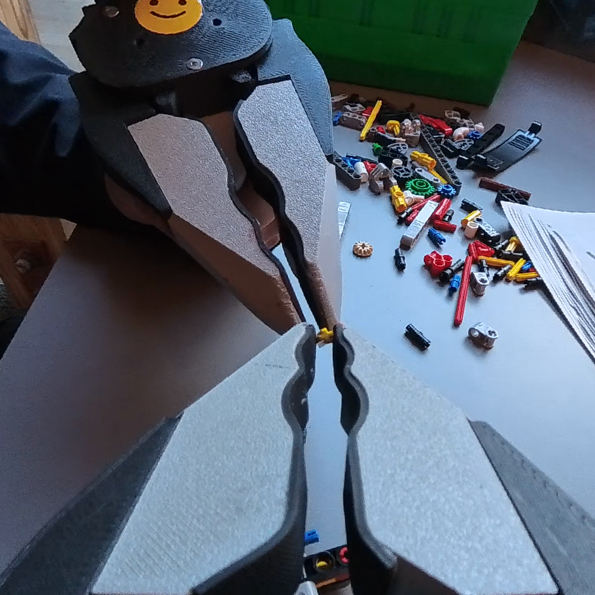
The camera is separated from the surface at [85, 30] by 20.2cm.
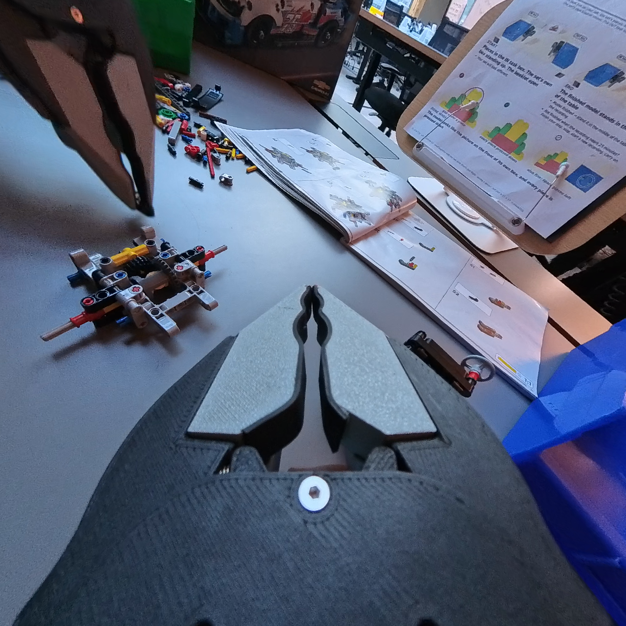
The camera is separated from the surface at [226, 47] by 60.6cm.
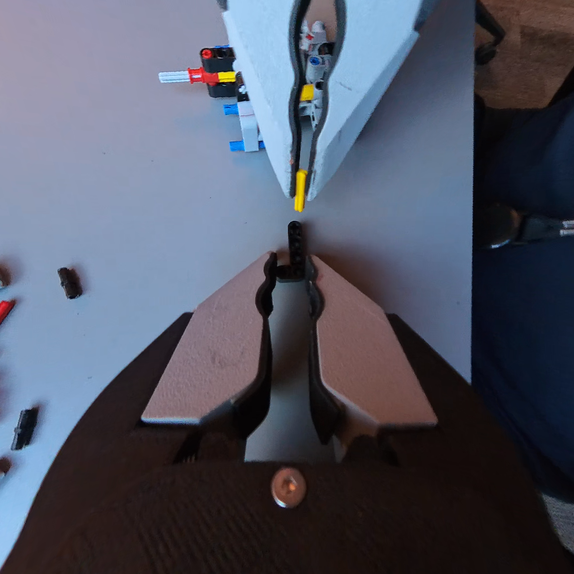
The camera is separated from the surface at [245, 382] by 7.3cm.
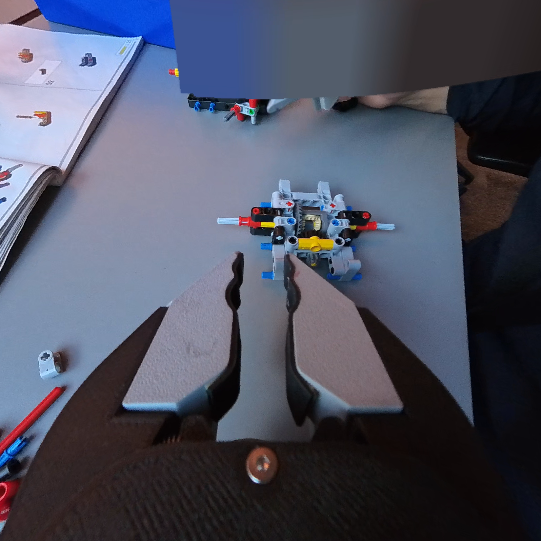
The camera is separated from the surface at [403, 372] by 7.1cm.
